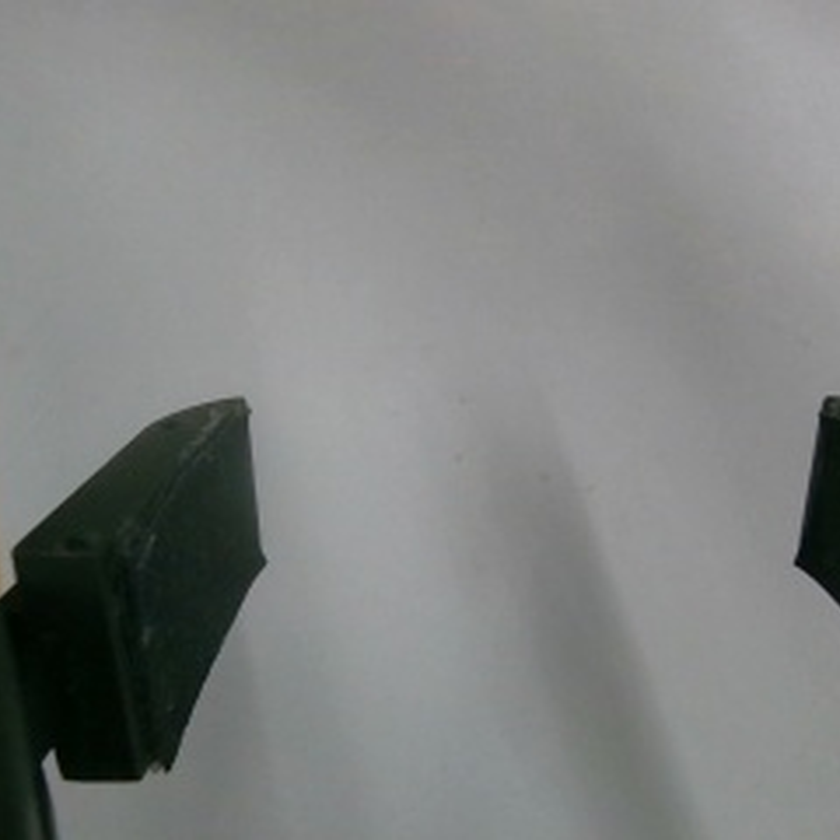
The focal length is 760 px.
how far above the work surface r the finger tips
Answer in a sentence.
The fingertips are 5.1 centimeters off the work surface.
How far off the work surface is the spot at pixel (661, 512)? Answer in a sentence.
The spot at pixel (661, 512) is 0.0 centimeters above the work surface.
